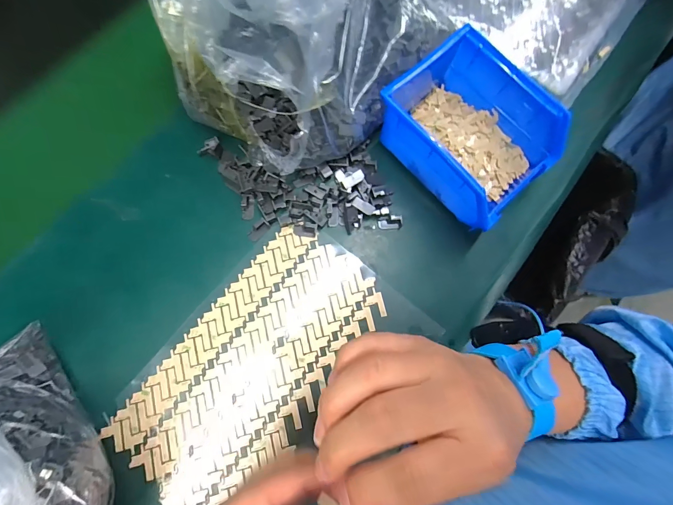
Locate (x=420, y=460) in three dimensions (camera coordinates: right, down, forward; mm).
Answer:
(33, 82, 131)

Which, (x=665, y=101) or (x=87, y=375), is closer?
(x=87, y=375)

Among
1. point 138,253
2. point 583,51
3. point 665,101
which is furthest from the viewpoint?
point 665,101

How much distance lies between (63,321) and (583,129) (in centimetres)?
52.4

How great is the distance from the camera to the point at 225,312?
28.7 cm

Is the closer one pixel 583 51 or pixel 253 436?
pixel 253 436

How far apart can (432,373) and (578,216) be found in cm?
46.7

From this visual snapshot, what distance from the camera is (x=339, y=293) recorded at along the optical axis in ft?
0.98

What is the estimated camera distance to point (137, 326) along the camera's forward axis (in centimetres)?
29.1

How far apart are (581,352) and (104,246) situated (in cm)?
38.1

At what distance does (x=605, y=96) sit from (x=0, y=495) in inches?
22.39

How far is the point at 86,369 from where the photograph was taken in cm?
27.7

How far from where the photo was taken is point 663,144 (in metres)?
0.48

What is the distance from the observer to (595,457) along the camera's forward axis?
19.2 cm

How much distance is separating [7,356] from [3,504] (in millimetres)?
128

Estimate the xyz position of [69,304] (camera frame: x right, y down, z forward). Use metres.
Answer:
(-0.230, 0.045, 0.285)

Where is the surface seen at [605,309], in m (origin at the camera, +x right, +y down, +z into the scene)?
(0.217, 0.046, 0.267)

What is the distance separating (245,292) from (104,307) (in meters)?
0.12

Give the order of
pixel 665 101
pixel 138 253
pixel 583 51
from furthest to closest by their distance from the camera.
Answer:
1. pixel 665 101
2. pixel 583 51
3. pixel 138 253

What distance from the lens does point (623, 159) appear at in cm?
52.8

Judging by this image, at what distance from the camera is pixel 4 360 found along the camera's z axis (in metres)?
0.25

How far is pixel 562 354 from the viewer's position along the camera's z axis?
0.689 feet

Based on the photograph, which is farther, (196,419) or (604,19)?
(604,19)
